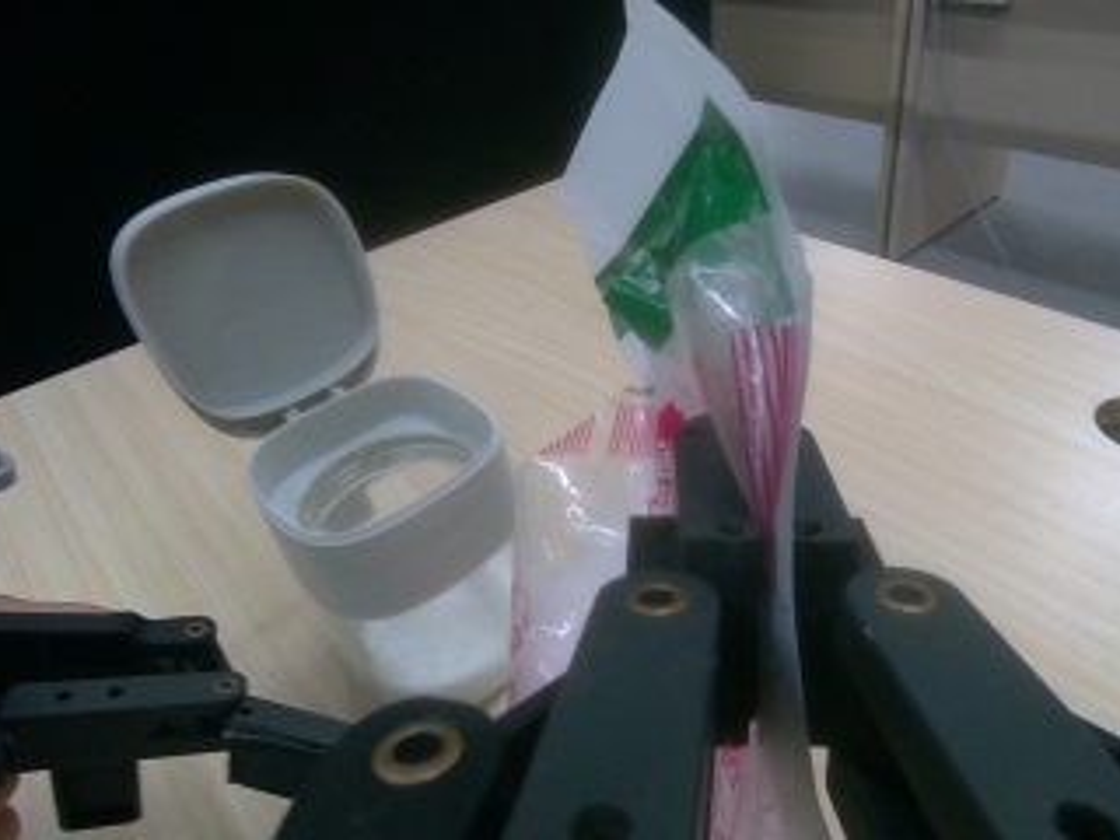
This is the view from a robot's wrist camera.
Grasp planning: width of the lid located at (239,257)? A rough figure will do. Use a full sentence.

The lid located at (239,257) measures 0.08 m across.

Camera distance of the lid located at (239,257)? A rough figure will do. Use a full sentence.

From the lens, the lid located at (239,257) is about 0.24 m away.

